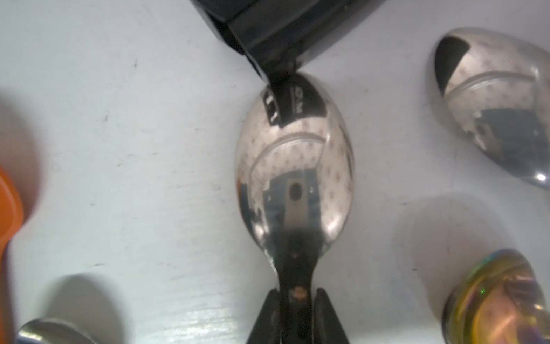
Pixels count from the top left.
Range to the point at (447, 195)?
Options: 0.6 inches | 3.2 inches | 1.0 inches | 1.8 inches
3.2 inches
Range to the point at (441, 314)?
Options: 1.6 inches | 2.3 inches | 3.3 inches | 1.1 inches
3.3 inches
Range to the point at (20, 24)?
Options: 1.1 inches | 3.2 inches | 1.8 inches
3.2 inches
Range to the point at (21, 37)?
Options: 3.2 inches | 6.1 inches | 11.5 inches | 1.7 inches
3.2 inches
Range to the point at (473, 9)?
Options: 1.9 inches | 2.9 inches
2.9 inches
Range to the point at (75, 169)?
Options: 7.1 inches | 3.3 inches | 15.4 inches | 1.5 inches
3.3 inches
